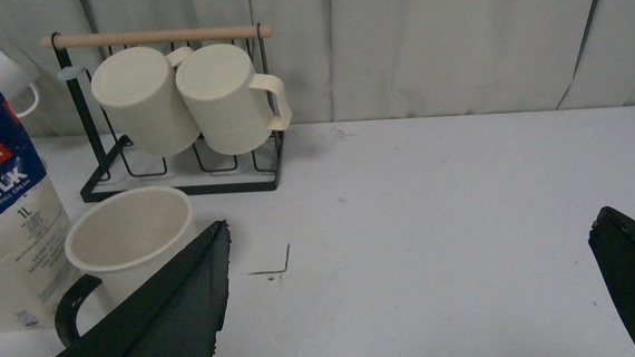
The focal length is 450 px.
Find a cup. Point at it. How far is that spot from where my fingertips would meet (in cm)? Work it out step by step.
Where the fingertips would meet: at (391, 223), depth ≈ 10.0 cm
Cup: at (135, 81), depth ≈ 41.6 cm
Forward = object depth - fingertip depth = 41.6 - 10.0 = 31.6 cm
Right of the fingertips ≈ -21.7 cm
Down from the fingertips ≈ -6.2 cm
Total distance = √(forward² + right² + down²) = √(31.6² + (-21.7)² + (-6.2)²) = 38.8 cm
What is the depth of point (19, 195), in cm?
32.2
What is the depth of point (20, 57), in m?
0.531
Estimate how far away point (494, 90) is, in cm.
62.8
